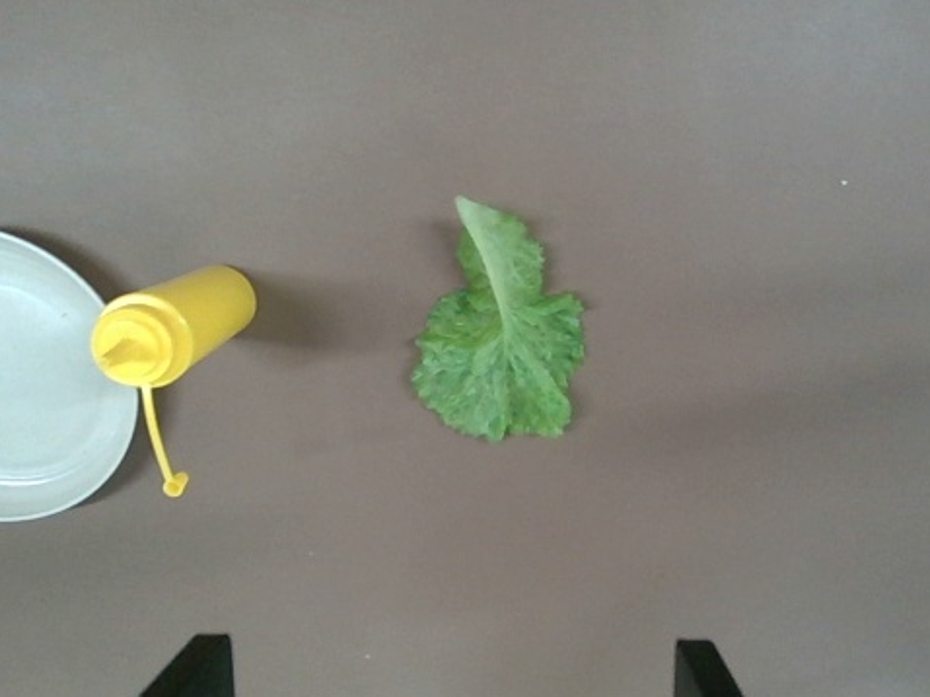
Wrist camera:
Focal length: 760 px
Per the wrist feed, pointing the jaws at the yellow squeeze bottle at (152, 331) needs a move up.
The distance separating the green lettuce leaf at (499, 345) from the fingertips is 34.4 centimeters.
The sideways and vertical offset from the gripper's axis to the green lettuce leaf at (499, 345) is 0.6 centimeters to the right and 4.5 centimeters up.
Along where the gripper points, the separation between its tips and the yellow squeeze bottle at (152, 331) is 20.1 centimeters.
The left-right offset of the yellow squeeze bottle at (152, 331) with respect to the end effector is 15.7 centimeters to the left.
